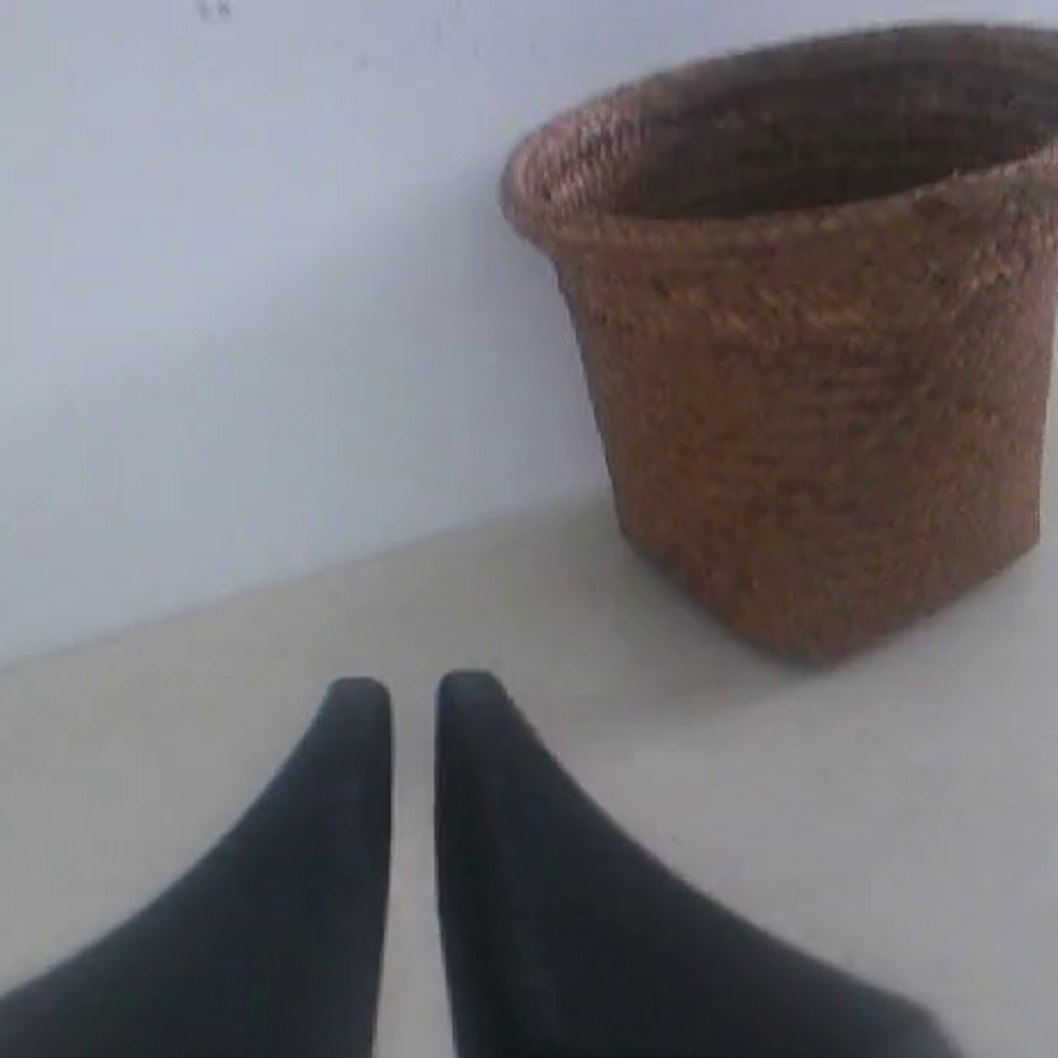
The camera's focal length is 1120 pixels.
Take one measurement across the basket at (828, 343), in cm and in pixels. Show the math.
Actual size ≈ 29.7 cm
Edge pixels: (778, 47), (977, 585)
Size in the image = √((977 - 778)² + (585 - 47)²) = 574 px
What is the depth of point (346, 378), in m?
0.647
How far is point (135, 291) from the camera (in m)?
0.601
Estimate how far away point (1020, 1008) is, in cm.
38.5
